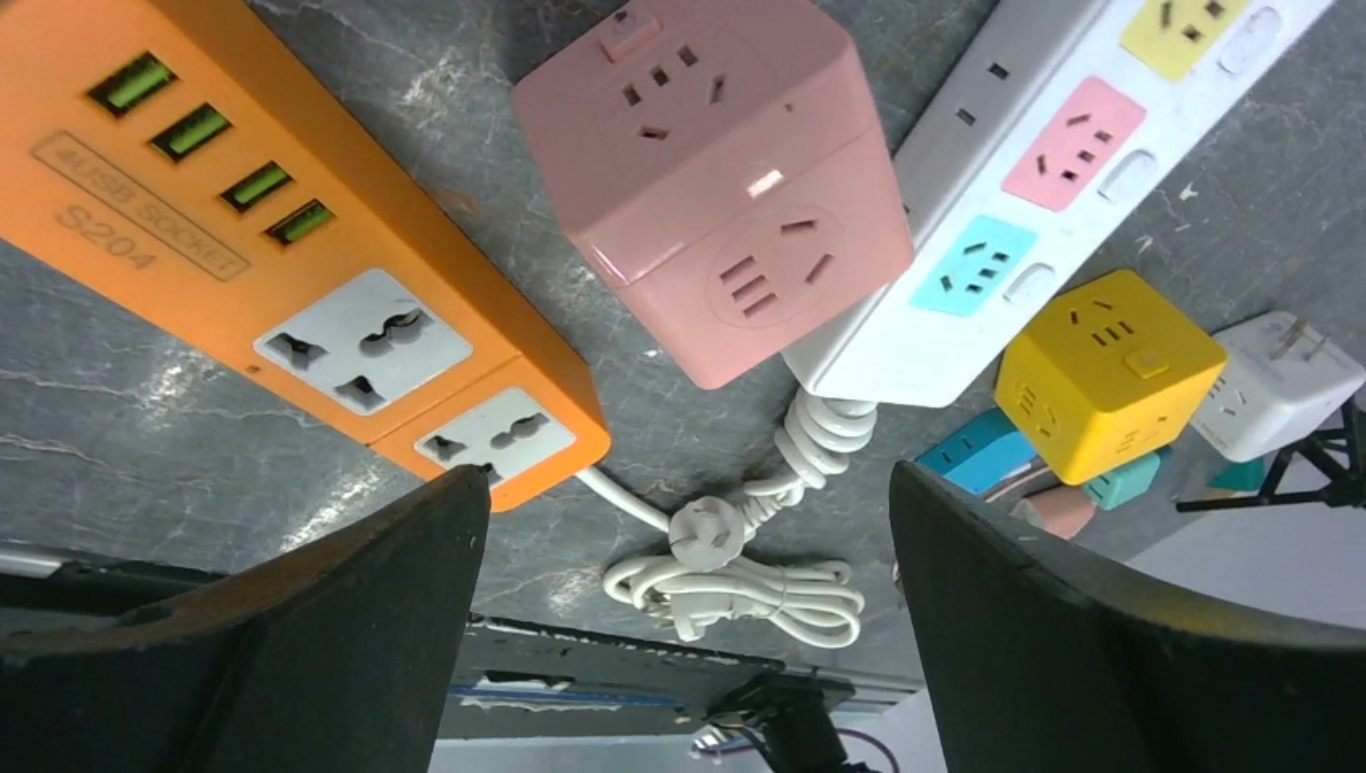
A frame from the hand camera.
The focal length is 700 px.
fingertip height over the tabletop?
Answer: I'd estimate 7.9 cm.
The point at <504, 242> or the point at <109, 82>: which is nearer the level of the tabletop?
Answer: It's the point at <504, 242>.
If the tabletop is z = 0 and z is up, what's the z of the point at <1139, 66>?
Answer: It's 3.1 cm up.
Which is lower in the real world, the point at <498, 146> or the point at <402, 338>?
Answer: The point at <498, 146> is lower.
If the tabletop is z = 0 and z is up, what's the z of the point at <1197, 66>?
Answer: Its height is 3.1 cm.
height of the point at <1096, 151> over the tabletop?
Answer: It's 3.0 cm up.
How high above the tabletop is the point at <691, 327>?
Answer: Its height is 6.0 cm.
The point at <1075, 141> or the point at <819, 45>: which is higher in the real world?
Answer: The point at <819, 45> is higher.
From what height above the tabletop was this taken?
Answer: It's 15.7 cm up.
